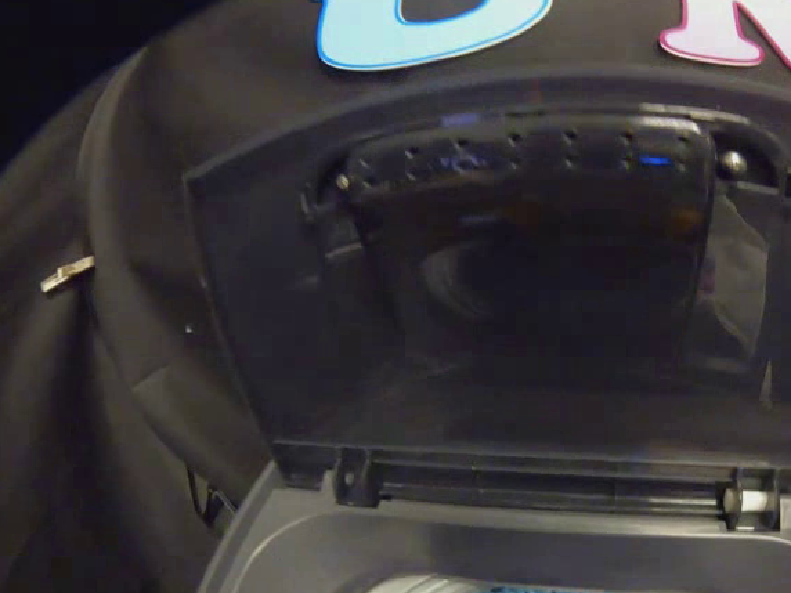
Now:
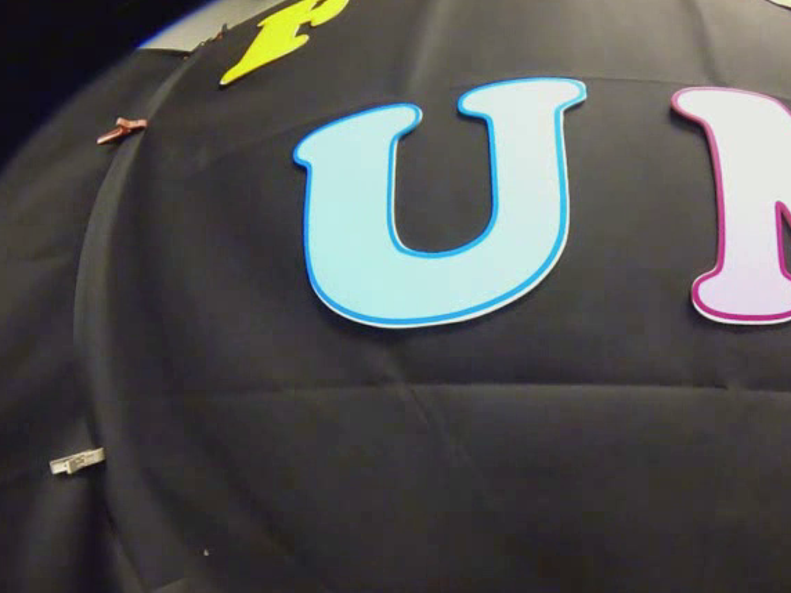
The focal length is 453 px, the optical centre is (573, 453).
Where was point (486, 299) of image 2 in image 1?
[475, 42]
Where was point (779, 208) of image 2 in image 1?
[736, 4]
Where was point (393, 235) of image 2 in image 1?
[398, 17]
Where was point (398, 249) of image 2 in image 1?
[402, 23]
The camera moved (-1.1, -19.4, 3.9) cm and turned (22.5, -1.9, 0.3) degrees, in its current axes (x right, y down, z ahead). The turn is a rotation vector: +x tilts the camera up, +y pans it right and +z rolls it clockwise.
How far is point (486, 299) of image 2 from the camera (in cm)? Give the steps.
In image 1: (475, 42)
Lens distortion: too large to triangulate
Depth by eye ≈ 40.0 cm
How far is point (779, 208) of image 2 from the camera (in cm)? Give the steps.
In image 1: (736, 4)
Lens distortion: too large to triangulate
Depth by eye ≈ 35.4 cm
